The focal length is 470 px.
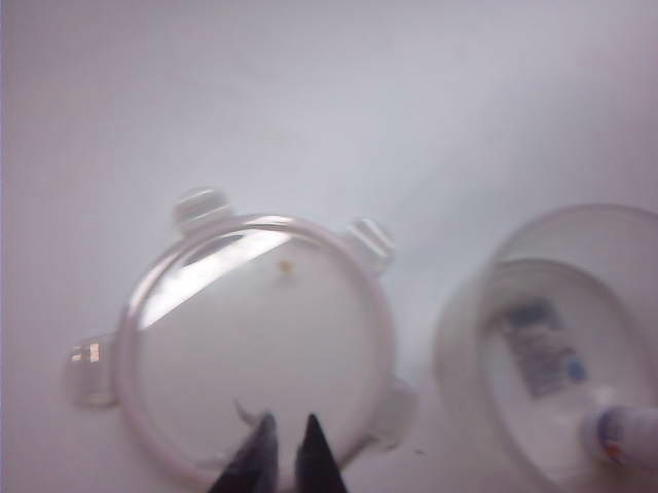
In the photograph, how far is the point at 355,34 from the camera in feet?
1.173

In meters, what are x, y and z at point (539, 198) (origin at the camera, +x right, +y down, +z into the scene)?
(0.142, -0.035, 0.331)

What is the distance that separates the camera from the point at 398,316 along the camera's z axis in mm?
292

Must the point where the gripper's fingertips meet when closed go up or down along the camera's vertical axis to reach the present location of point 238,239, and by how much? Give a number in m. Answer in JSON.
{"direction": "up", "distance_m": 0.043}

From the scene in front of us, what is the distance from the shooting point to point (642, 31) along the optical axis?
394 millimetres

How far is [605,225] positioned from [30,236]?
375mm

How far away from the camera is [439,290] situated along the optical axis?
0.300 m

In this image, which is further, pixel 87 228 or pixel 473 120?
pixel 473 120

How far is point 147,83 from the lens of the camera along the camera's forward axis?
323 millimetres

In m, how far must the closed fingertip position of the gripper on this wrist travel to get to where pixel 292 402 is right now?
0.182

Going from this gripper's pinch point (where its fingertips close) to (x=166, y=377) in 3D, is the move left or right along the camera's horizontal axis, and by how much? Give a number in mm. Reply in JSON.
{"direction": "left", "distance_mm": 88}

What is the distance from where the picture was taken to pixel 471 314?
0.297 metres

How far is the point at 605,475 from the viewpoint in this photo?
0.276m

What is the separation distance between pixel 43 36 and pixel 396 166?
262 millimetres

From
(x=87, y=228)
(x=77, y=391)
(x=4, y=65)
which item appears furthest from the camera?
(x=4, y=65)

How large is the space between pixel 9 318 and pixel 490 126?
0.335 meters

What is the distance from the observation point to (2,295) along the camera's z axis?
0.883 feet

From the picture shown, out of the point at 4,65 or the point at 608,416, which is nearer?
the point at 608,416

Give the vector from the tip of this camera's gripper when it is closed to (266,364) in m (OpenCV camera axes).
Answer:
(-0.032, 0.030, 0.178)

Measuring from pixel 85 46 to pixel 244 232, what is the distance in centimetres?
17.7

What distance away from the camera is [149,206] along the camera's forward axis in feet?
0.969

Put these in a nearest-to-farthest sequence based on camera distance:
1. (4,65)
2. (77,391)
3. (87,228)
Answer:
(77,391) → (87,228) → (4,65)

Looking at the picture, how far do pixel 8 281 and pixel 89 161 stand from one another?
0.087 metres

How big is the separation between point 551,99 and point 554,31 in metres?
0.068

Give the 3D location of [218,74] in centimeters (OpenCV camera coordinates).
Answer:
(-8.5, -12.3, 33.2)

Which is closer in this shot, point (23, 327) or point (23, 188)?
point (23, 327)

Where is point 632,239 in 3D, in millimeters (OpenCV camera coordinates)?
(207, -6, 329)
